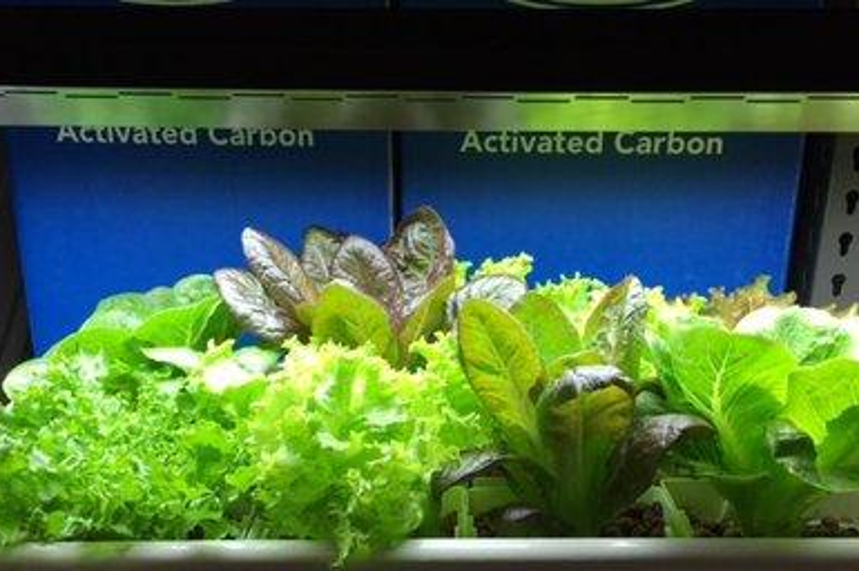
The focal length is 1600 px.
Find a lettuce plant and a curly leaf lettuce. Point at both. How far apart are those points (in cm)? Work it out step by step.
Lettuce plant: pixel (806, 402), depth ≈ 88.7 cm
Curly leaf lettuce: pixel (344, 449), depth ≈ 87.2 cm
Gap in the image plane ≈ 25.6 cm
Depth gap = 88.7 - 87.2 = 1.5 cm
Total distance = √(gap in the image plane² + depth gap²) = √(25.6² + 1.5²) = 25.6 cm
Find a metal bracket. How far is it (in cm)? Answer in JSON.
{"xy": [851, 221], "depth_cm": 116.5}
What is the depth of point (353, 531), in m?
0.867
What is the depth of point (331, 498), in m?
0.881
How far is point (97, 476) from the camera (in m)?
0.890
